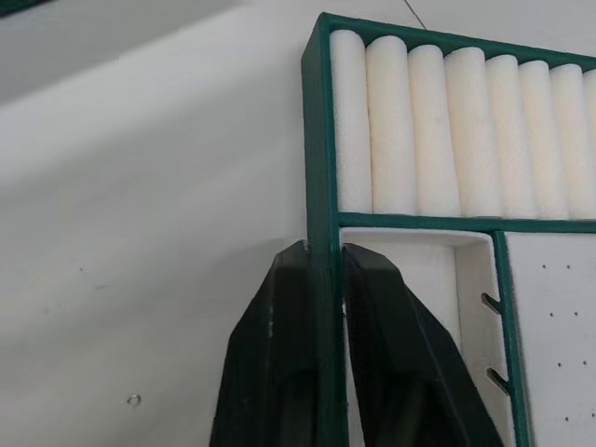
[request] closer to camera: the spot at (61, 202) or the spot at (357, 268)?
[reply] the spot at (357, 268)
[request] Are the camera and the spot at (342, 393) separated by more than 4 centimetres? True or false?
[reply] true
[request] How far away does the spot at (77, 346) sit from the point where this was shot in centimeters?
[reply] about 10 centimetres
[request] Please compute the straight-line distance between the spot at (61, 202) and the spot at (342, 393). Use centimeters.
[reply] about 9 centimetres
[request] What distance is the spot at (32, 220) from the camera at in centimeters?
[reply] about 10 centimetres
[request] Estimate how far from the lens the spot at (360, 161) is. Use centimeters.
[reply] about 11 centimetres
